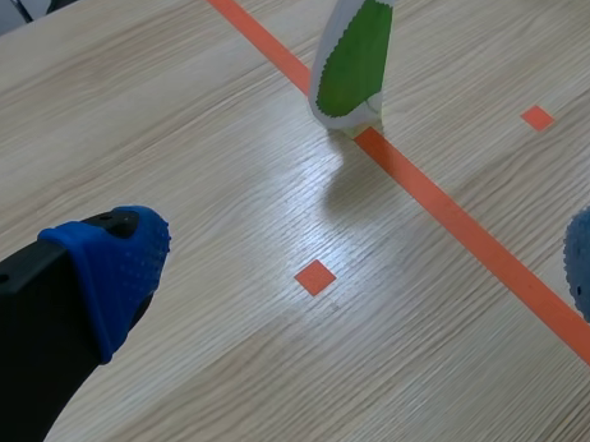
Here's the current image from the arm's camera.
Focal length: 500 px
the spot at 272,332 camera depth (cm) = 31.6
the spot at 557,436 camera depth (cm) = 26.8
the spot at 72,32 camera depth (cm) = 47.5
